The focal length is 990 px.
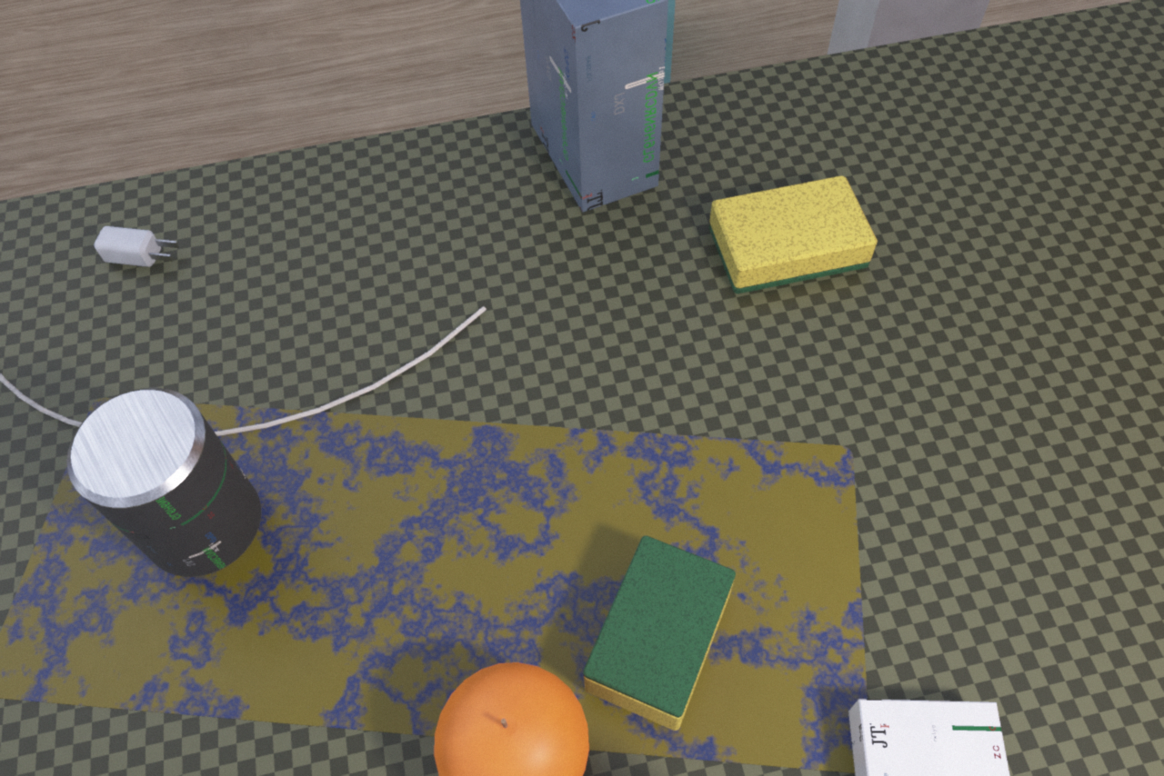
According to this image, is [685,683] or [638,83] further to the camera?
[638,83]

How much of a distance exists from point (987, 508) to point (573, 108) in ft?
1.237

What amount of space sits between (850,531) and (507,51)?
173.6cm

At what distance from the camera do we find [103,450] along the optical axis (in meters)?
0.535

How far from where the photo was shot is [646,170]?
29.49 inches

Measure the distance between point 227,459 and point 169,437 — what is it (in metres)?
0.046

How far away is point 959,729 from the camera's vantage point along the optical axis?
526 millimetres

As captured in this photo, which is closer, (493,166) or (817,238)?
(817,238)

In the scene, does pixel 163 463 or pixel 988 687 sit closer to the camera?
pixel 163 463

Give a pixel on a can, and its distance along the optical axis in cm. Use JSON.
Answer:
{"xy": [165, 482], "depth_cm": 52.4}

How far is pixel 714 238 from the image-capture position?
2.417 feet

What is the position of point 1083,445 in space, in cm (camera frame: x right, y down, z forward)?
(32.5, 3.7, 64.4)

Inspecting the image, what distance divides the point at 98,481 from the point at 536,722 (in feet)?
0.863

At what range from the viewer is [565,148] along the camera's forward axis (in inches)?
29.05

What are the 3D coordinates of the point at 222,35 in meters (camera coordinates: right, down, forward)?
(-0.786, -0.770, 2.170)

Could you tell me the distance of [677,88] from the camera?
82.6 cm

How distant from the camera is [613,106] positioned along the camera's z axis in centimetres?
68.1

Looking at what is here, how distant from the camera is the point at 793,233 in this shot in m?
0.704
